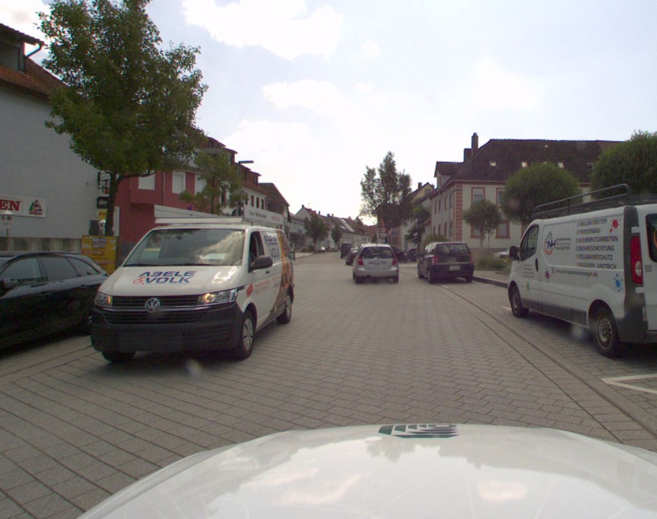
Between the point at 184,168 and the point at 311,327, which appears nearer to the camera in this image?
the point at 311,327

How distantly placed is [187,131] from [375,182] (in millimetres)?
33772

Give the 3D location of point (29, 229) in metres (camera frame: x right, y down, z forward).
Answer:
(-11.70, -1.24, 21.70)

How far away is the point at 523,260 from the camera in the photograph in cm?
859

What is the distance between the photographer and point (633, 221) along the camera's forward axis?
16.1ft

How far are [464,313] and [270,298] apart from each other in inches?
167

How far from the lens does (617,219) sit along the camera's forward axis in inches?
209

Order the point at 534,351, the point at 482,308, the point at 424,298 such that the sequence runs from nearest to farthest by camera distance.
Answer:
the point at 534,351 < the point at 482,308 < the point at 424,298

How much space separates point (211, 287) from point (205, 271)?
1.26 ft

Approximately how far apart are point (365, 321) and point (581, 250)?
4605 mm

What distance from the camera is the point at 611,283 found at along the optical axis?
214 inches

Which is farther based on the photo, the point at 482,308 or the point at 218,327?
the point at 482,308

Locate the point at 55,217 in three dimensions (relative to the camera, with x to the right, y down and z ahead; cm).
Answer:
(-1126, -183, 2263)

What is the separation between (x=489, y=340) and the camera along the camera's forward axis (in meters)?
7.19

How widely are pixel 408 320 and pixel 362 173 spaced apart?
3696 cm

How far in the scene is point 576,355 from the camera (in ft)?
19.0

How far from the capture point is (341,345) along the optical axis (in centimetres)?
735

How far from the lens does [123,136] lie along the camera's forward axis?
32.1 ft

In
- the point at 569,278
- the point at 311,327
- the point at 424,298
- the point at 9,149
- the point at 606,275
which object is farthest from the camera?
the point at 9,149

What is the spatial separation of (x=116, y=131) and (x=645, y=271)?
31.5ft

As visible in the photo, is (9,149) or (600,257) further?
(9,149)

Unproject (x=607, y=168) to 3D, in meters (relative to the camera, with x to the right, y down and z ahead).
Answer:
(7.46, -2.38, 11.53)

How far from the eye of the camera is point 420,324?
8835 mm
